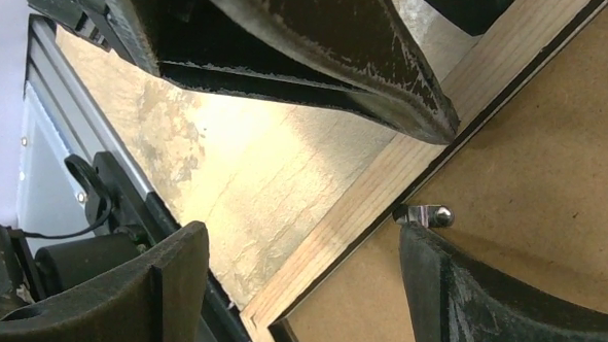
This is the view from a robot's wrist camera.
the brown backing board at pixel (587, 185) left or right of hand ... Right.
